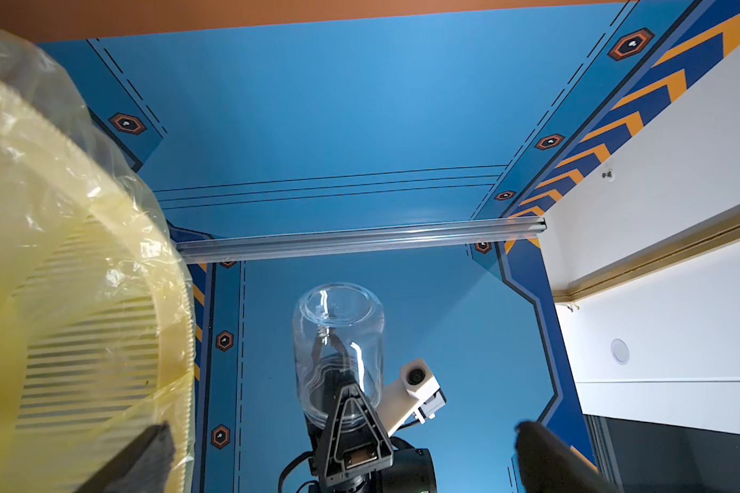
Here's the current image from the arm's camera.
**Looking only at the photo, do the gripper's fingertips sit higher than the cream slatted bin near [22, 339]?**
No.

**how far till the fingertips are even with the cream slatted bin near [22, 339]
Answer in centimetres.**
11 cm or so.

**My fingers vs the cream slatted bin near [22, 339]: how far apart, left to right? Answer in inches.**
For the cream slatted bin near [22, 339]: 8 in to the left.

